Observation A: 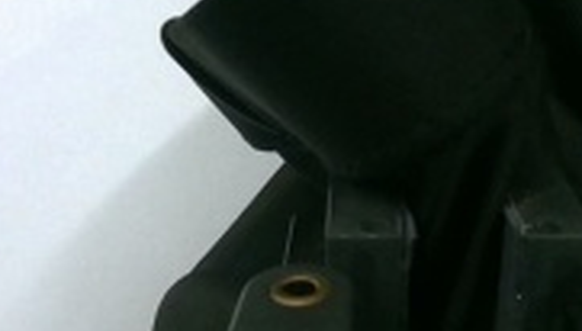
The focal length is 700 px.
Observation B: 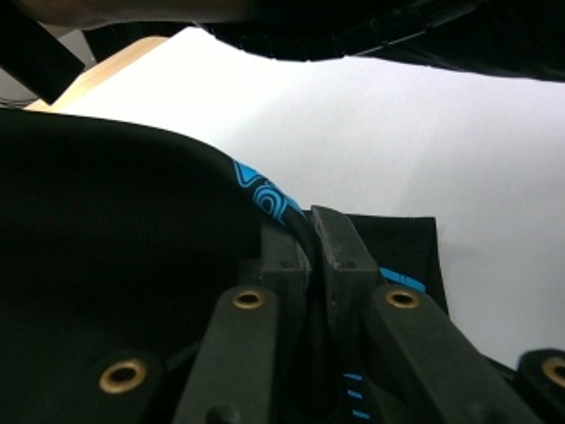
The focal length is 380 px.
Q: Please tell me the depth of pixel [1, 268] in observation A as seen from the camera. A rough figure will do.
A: 23 centimetres.
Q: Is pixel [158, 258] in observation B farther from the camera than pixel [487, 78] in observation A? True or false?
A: True.
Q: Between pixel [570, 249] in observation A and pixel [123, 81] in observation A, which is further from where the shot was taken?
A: Pixel [123, 81] in observation A.
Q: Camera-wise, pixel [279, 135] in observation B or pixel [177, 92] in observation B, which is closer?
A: Pixel [279, 135] in observation B.
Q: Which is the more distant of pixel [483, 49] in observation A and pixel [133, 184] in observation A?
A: Pixel [133, 184] in observation A.
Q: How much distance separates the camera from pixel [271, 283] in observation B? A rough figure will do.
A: 8 centimetres.
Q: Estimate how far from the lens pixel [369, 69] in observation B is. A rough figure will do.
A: 41 centimetres.
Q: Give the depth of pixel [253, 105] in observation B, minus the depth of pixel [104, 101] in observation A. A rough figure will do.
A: 12 centimetres.
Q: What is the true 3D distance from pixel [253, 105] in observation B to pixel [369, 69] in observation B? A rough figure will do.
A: 13 centimetres.
